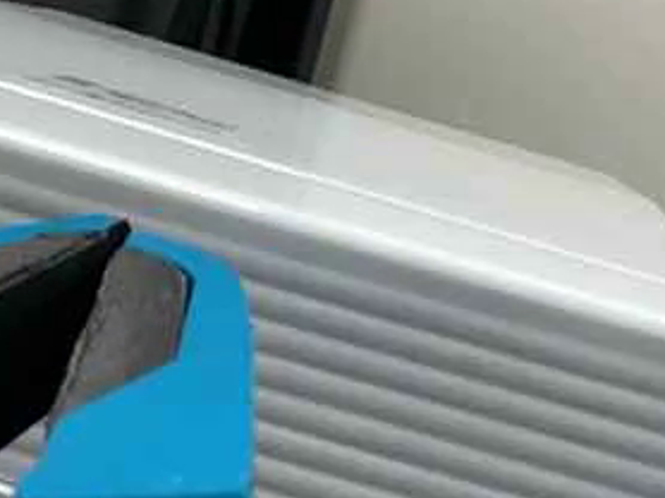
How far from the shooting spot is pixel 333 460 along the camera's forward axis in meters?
0.252

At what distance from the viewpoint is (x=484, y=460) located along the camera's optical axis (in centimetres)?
25.3

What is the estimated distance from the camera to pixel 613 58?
0.833 metres

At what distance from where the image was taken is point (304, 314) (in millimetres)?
244

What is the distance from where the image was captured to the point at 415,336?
245mm

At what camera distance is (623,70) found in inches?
32.67

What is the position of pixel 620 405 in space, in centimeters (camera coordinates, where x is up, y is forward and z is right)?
(-3.7, 25.0, 6.7)

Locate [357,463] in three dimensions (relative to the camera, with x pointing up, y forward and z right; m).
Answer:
(-0.049, 0.253, 0.006)

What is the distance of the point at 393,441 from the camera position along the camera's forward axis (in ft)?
0.824

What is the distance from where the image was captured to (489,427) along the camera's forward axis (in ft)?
0.825

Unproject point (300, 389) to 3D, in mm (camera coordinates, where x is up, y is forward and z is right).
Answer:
(-31, 248, -7)

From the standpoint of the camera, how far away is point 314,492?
0.835 feet

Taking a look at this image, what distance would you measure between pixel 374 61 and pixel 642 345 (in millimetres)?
727
